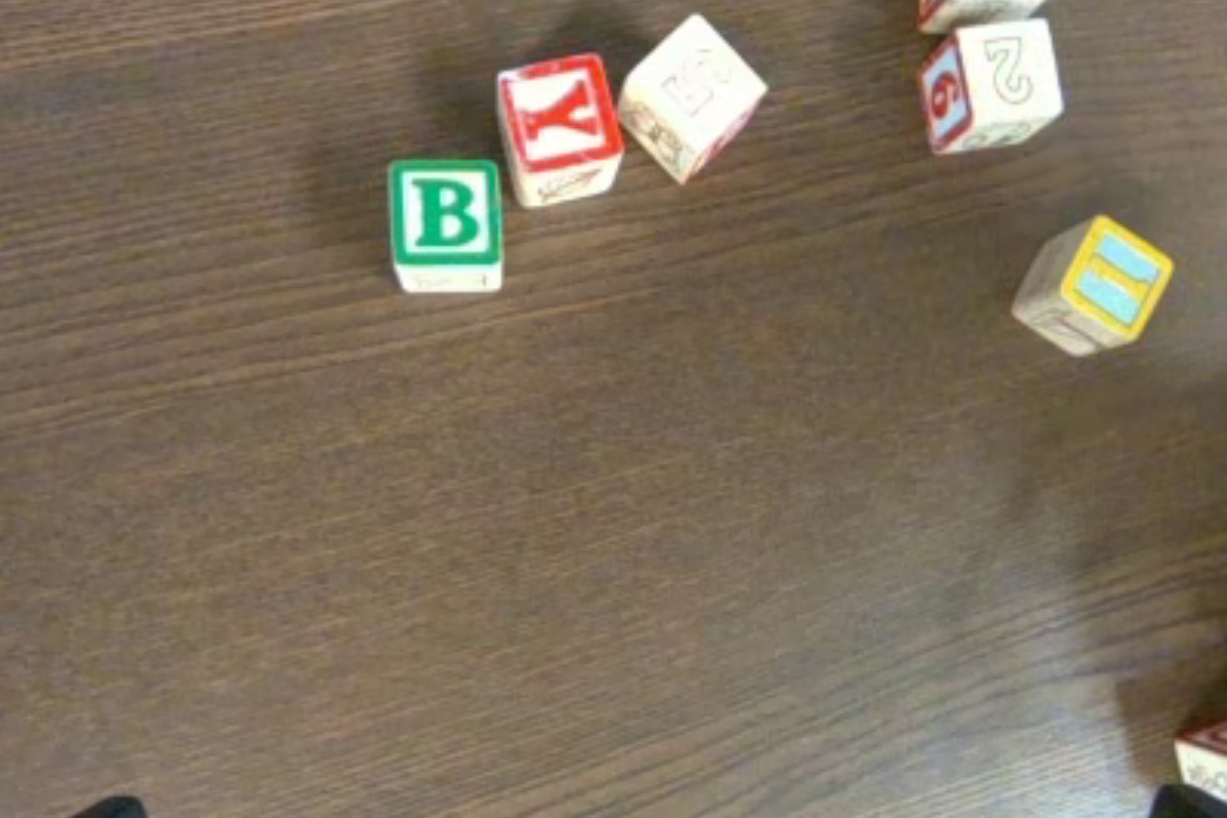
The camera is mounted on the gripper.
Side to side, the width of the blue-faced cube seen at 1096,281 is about 40 mm.
